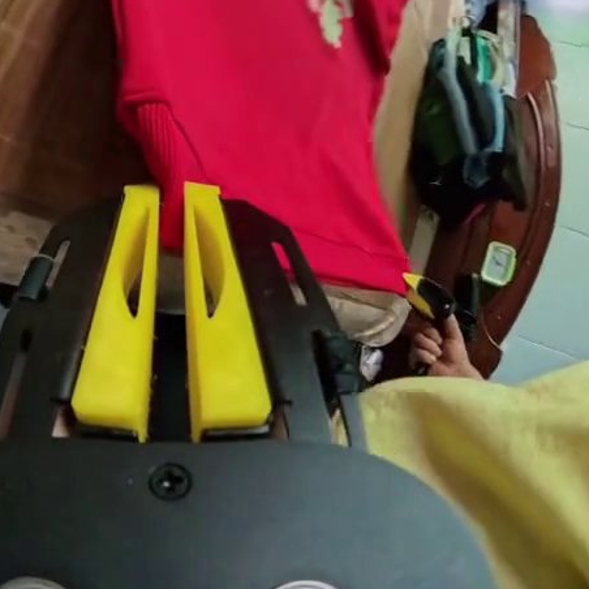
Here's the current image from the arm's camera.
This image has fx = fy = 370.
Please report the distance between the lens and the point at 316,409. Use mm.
75
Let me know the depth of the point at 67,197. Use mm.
173
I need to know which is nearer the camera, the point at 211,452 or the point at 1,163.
point at 211,452
